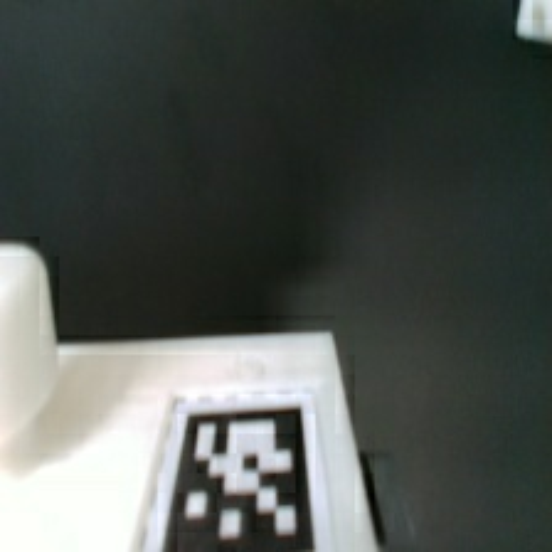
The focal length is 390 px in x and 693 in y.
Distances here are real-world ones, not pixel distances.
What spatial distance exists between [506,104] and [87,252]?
11.0 cm

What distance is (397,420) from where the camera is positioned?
0.12m

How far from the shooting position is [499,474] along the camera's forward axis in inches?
4.83

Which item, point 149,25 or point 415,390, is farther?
point 415,390

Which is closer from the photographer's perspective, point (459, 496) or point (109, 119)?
point (109, 119)

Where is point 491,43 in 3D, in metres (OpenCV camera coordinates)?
(0.053, -0.032, 0.098)

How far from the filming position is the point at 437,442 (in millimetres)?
119

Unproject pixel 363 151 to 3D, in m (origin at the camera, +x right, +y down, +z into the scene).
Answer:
(0.022, -0.017, 0.100)

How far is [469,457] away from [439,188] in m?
0.05

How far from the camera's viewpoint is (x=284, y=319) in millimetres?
108

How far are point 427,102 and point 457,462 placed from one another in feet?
0.21

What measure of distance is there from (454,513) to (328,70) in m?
0.09

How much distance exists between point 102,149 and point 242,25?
0.04 metres

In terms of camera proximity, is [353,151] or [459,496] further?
[459,496]

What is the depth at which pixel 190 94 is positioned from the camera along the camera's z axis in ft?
0.31

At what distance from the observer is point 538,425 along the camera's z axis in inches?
4.73

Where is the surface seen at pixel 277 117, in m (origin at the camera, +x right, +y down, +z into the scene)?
(-0.001, -0.022, 0.097)

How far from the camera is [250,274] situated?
0.10m

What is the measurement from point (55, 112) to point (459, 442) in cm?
12.2

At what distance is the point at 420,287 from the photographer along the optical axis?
0.356 ft

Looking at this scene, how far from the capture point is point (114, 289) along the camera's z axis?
0.337 ft
